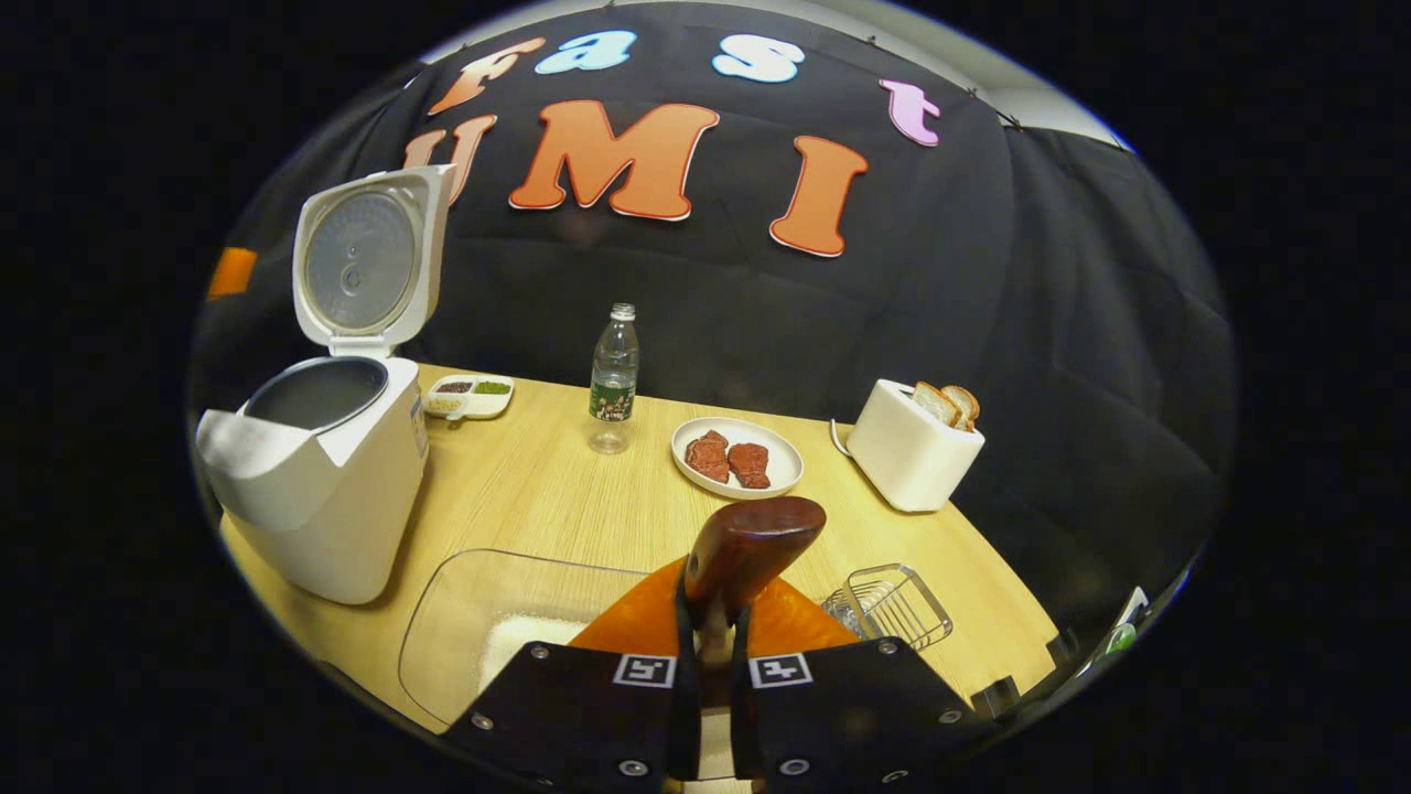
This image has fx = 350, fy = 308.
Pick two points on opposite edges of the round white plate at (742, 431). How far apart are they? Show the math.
Real size ≈ 19.6 cm
Opposite edges: (671, 440), (800, 477)
Size in the image = √((800 - 671)² + (477 - 440)²) = 134 px
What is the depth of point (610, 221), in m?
0.541
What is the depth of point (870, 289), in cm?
64.6
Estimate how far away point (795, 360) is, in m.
0.707
